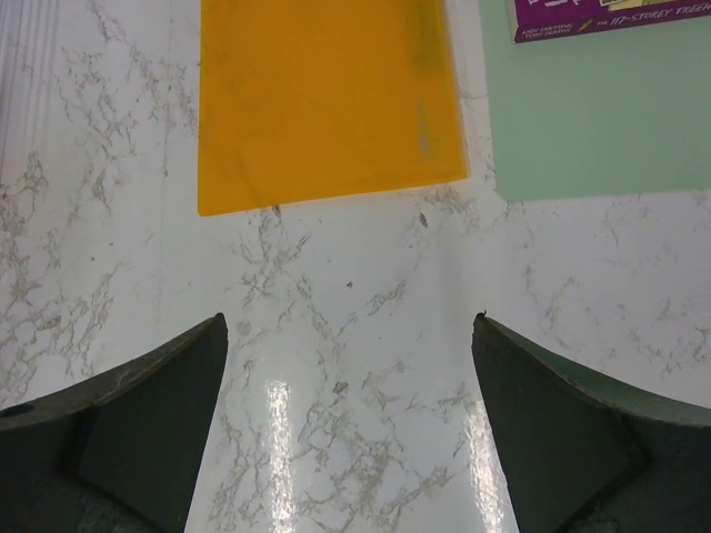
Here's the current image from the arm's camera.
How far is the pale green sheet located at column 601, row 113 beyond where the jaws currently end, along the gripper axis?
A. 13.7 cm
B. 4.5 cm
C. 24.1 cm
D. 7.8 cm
C

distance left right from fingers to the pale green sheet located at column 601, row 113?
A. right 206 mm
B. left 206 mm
A

